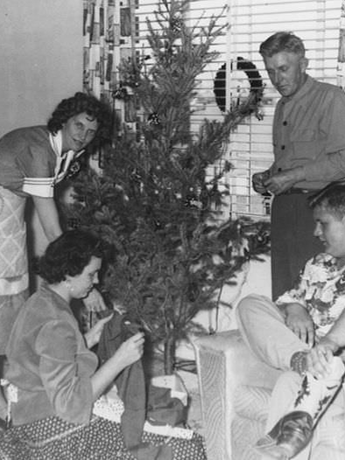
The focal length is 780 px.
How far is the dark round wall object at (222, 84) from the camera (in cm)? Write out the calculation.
Edges: (213, 91), (261, 76)
True size ≈ 25.2 cm
Size in the image = √((261 − 213)² + (91 − 76)²) = 50 px
Depth = focal length × true size / size in the image = 780 × 25.2 / 50 = 393.1 cm
